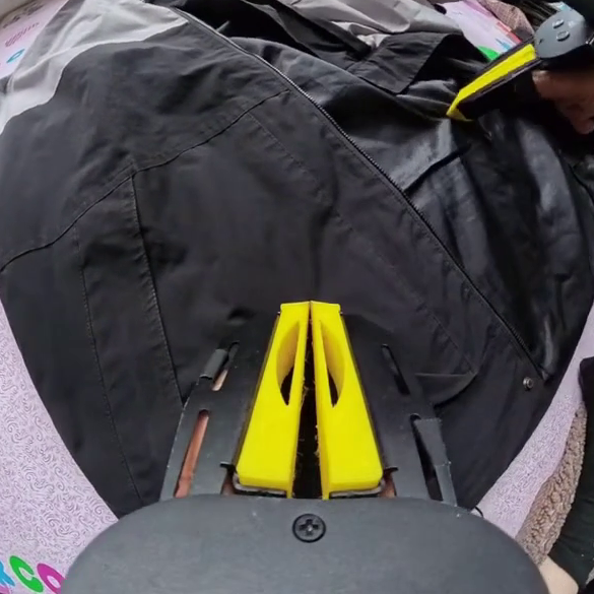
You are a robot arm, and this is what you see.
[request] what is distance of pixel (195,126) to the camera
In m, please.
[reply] Looking through the camera, pixel (195,126) is about 0.209 meters away.
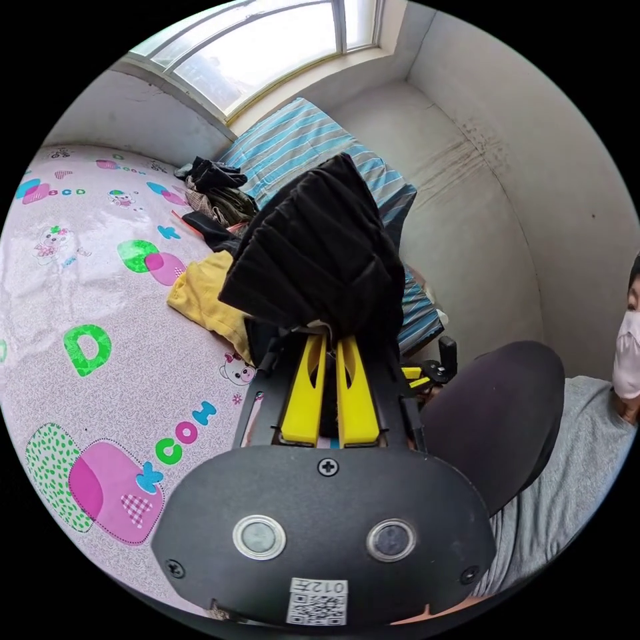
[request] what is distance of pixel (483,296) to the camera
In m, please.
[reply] Looking through the camera, pixel (483,296) is about 2.018 meters away.
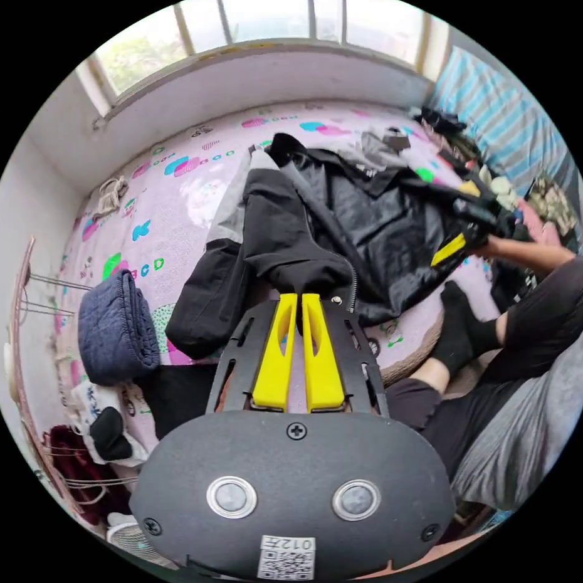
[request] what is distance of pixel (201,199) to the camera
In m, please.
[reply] Looking through the camera, pixel (201,199) is about 0.635 meters away.
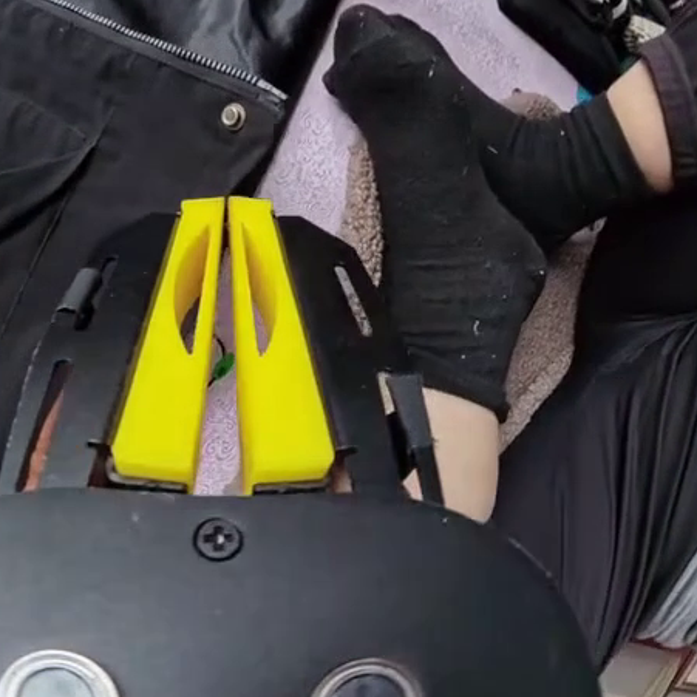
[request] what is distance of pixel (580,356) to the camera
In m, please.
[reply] Looking through the camera, pixel (580,356) is about 0.446 meters away.
